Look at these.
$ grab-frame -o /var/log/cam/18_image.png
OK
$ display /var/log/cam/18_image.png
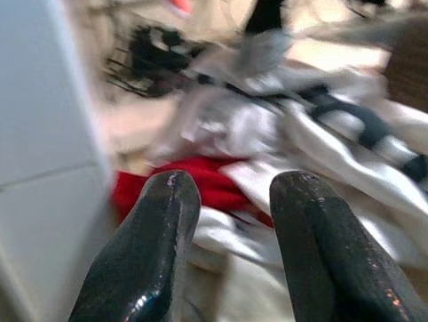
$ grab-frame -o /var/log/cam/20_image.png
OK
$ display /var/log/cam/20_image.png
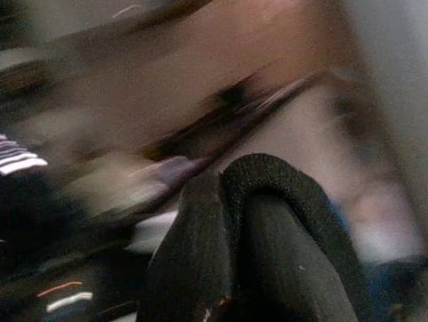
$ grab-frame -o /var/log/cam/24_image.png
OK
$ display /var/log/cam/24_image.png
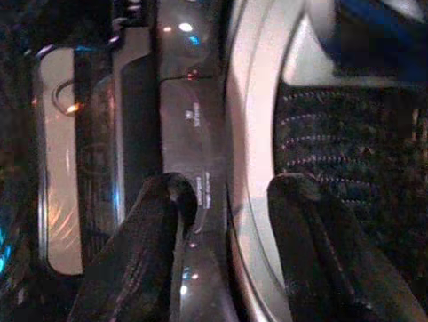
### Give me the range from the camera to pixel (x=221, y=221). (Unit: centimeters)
approx. 44.6 centimeters

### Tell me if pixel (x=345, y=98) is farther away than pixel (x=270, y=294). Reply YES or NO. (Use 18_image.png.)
YES

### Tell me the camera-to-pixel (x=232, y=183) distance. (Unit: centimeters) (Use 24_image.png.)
approx. 48.8 centimeters

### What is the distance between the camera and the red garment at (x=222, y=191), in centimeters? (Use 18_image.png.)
approx. 28.1 centimeters

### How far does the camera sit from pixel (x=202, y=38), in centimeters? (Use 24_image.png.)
approx. 38.7 centimeters

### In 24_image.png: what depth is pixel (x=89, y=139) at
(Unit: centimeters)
approx. 40.6 centimeters

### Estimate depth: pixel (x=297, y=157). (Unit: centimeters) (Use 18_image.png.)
approx. 30.3 centimeters

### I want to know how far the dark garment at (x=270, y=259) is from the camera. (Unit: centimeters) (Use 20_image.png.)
approx. 6.5 centimeters

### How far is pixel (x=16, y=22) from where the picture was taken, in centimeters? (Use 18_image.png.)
approx. 29.5 centimeters

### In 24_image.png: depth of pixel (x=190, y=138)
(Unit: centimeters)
approx. 41.4 centimeters

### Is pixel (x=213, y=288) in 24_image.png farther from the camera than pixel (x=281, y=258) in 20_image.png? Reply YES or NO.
YES

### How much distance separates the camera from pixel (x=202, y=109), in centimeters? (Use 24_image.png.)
approx. 41.3 centimeters

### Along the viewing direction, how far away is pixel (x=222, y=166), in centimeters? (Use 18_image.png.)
approx. 32.6 centimeters

